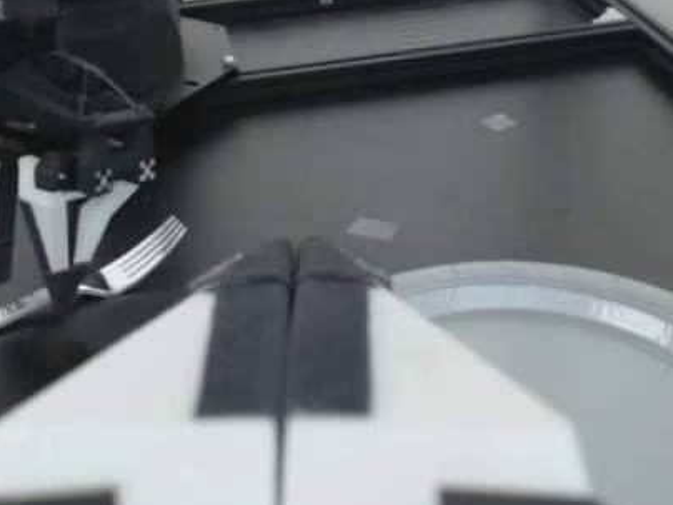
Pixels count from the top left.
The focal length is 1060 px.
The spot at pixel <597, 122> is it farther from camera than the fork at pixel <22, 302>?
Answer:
yes
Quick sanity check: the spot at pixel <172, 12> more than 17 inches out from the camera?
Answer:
yes
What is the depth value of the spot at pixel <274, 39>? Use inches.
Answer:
36.7
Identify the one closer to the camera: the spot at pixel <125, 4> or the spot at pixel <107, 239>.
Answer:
spot at pixel <107, 239>
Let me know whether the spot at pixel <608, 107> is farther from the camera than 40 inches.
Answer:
no
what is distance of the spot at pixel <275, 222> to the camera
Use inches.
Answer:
26.3
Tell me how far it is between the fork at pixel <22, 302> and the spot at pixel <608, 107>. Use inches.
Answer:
17.4
